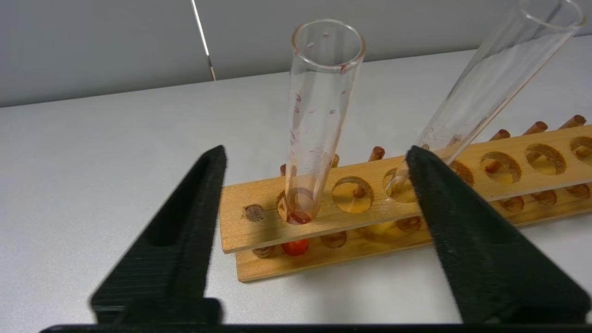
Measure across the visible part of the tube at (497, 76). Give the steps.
Real size ~ 1.8 cm
Edge pixels: (475, 54), (516, 94)
Size in the image = sqrt((516 - 475)**2 + (94 - 54)**2) = 57 px
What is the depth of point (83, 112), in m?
0.312
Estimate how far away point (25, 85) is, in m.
0.309
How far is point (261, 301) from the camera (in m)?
0.213
